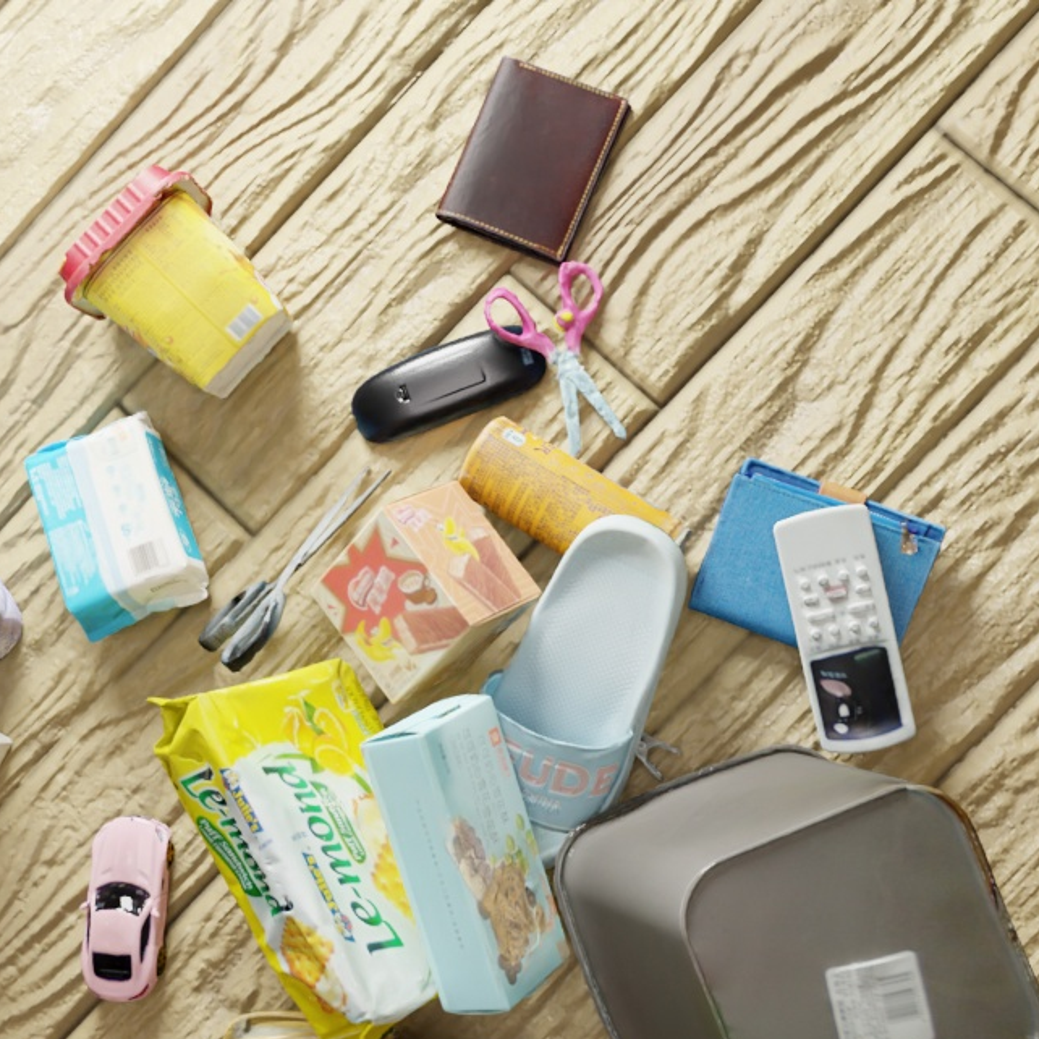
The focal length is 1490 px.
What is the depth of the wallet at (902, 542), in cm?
92.9
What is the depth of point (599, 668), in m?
0.870
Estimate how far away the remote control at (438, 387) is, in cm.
99.2
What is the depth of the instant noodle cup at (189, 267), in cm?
99.3
